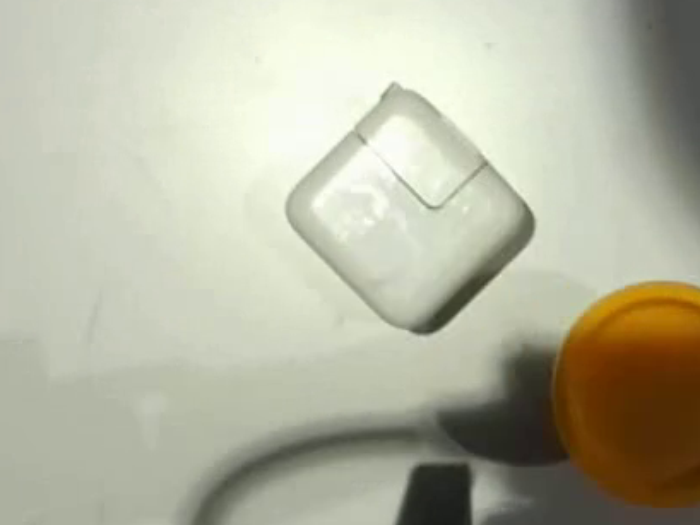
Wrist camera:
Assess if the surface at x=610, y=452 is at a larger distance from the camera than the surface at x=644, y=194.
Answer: No
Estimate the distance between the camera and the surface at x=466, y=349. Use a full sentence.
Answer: From the lens, the surface at x=466, y=349 is about 33.1 centimetres away.
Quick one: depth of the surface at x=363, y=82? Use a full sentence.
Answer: The z-distance from the camera to the surface at x=363, y=82 is 33.2 centimetres.
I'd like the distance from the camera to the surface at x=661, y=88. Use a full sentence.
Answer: Looking through the camera, the surface at x=661, y=88 is about 32.2 centimetres away.
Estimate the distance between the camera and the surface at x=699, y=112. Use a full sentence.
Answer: Measured from the camera, the surface at x=699, y=112 is 32.1 centimetres away.
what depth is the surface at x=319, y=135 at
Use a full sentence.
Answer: From the lens, the surface at x=319, y=135 is about 33.4 centimetres away.
